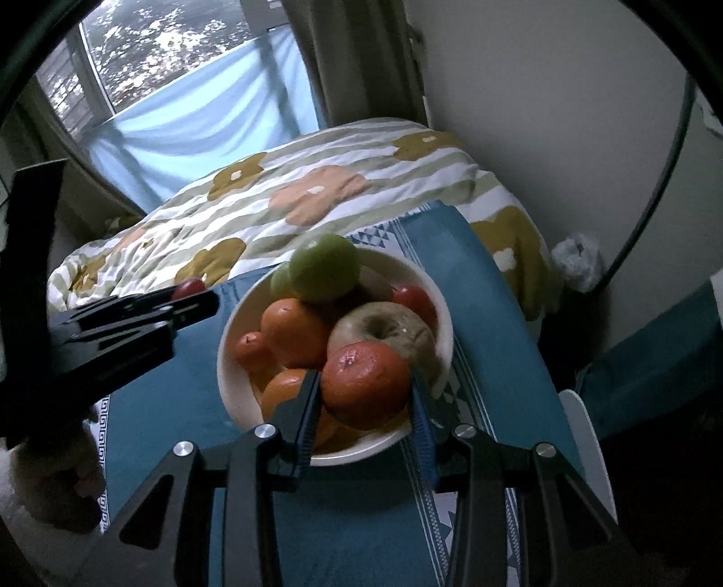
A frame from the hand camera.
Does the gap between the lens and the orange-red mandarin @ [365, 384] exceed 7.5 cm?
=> Yes
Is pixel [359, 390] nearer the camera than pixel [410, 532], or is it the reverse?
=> Pixel [359, 390]
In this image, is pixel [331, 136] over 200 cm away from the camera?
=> No
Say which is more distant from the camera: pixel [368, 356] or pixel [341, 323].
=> Pixel [341, 323]
